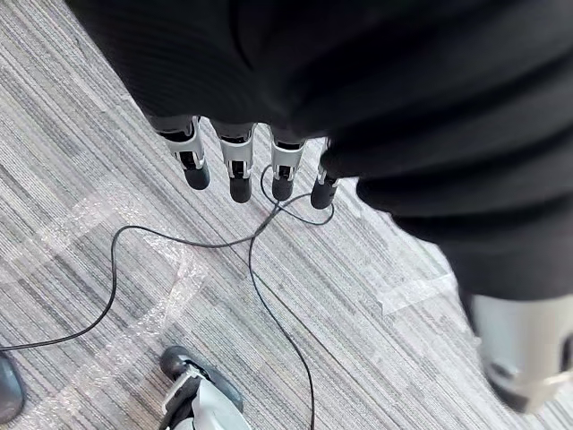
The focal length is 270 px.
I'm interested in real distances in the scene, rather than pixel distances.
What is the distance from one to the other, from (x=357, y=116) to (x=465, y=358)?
0.940m

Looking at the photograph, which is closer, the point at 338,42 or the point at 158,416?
the point at 338,42

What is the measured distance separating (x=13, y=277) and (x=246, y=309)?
0.439 m

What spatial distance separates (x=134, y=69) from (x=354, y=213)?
2.257ft

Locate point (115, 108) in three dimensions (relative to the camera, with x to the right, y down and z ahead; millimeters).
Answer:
(-382, -249, 583)

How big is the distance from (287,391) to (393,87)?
67.0cm

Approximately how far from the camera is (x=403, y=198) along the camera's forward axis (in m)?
0.100

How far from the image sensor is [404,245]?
0.773m

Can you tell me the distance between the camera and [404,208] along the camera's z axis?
10.2cm

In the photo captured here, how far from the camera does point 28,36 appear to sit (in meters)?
0.554

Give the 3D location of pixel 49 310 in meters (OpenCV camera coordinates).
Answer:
(-0.455, 0.162, 0.505)

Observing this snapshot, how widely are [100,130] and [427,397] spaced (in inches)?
39.86

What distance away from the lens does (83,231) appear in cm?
53.6

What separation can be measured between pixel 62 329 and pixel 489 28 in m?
0.700

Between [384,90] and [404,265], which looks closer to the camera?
[384,90]

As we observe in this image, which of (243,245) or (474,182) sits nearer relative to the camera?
(474,182)

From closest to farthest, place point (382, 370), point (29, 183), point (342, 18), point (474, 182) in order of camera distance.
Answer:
1. point (342, 18)
2. point (474, 182)
3. point (29, 183)
4. point (382, 370)

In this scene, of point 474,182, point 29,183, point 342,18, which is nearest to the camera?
point 342,18

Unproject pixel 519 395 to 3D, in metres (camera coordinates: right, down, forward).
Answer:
(0.156, 0.117, 0.181)

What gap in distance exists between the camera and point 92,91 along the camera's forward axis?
574mm

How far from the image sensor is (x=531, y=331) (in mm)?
155

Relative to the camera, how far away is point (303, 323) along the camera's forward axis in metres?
0.637

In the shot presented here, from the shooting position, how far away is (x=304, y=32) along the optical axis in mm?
61
